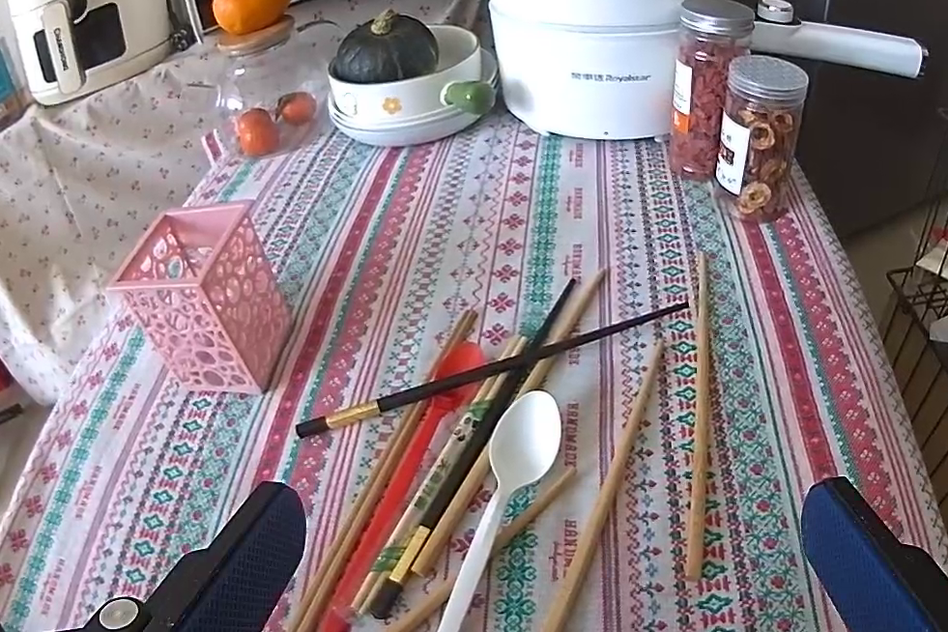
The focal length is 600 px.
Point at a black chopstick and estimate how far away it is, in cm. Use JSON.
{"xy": [410, 395], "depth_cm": 32.6}
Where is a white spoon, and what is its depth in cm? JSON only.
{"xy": [529, 435], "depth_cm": 30.2}
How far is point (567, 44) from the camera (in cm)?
44.3
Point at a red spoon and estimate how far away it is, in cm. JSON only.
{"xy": [464, 357], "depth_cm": 34.5}
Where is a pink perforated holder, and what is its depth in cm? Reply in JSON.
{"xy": [195, 282], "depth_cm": 26.9}
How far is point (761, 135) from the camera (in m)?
0.391
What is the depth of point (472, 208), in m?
0.463
